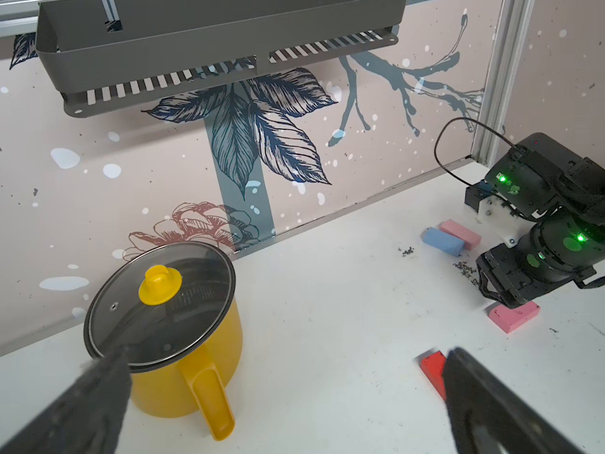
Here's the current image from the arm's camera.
Compute the distance along the gripper's forward axis from the finger tips to the red block @ [426, 366].
Answer:
19.5 centimetres
Compute the distance along the gripper's forward axis from the finger tips to the yellow pot @ [163, 309].
Answer:
19.5 centimetres
State the lateral offset of the yellow pot @ [163, 309] with respect to the gripper tips.
Answer:
Left by 13.3 centimetres
What side-to-side motion aligns the claw with the red block @ [426, 366]?
Answer:
Right by 17.8 centimetres
